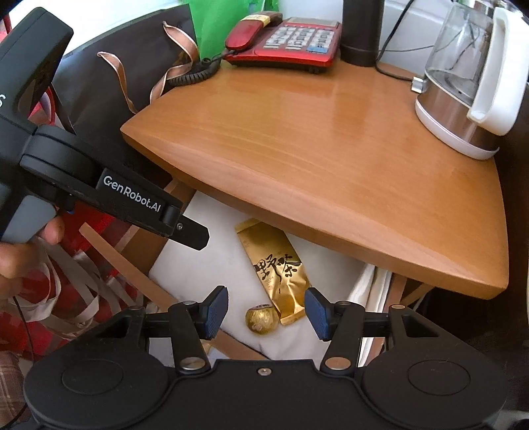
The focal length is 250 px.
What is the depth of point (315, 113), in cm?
26.1
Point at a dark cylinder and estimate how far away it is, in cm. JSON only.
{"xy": [359, 42], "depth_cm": 31.7}
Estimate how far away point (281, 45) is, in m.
0.313
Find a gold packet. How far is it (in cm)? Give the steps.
Position in the image: (278, 266)
Edge pixels: (258, 277), (298, 257)
Size in pixels = √((298 − 258)² + (277 − 257)²) = 45 px
True size ≈ 5.6 cm
Depth = focal length × true size ÷ size in pixels = 250 × 5.6 ÷ 45 = 31.1 cm
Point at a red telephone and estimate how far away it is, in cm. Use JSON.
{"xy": [305, 44], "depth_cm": 30.8}
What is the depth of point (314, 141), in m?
0.233
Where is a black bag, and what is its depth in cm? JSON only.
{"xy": [92, 109], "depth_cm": 25.7}
